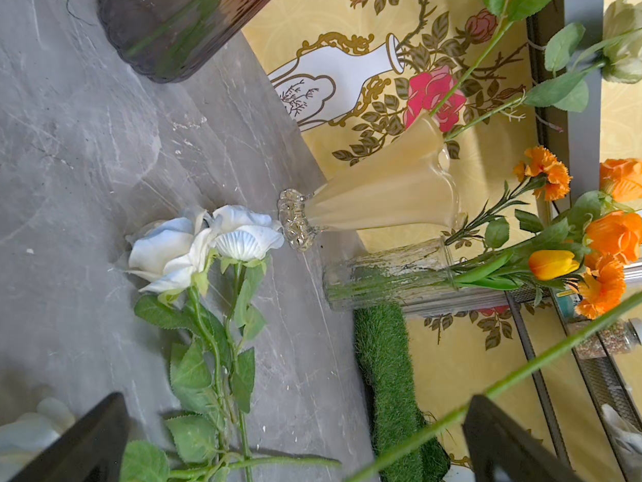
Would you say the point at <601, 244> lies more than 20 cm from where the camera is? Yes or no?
yes
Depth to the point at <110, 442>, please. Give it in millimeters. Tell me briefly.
The point at <110, 442> has a depth from the camera of 89 mm.
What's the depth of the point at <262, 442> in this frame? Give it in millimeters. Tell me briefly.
Looking through the camera, the point at <262, 442> is about 355 mm away.
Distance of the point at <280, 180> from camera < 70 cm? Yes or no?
yes
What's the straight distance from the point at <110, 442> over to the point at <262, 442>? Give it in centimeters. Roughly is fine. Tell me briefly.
The estimated distance from the point at <262, 442> to the point at <110, 442> is 30 cm.
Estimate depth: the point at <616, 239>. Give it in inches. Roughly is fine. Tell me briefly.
In this image, the depth of the point at <616, 239> is roughly 18 in.
